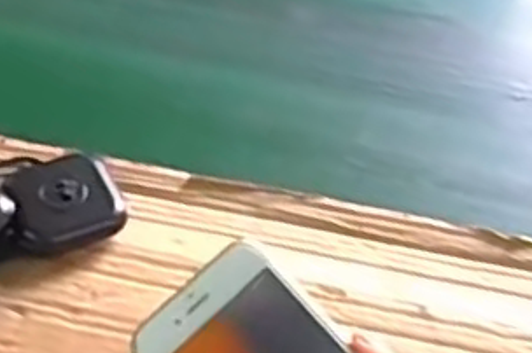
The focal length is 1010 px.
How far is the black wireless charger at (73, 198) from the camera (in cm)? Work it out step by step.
Endpoints: (11, 234), (125, 201)
Real size ≈ 6.3 cm
Apparent size = √((125 − 11)² + (234 − 201)²) = 119 px
Depth = focal length × real size ÷ apparent size = 1010 × 6.3 ÷ 119 = 53.5 cm
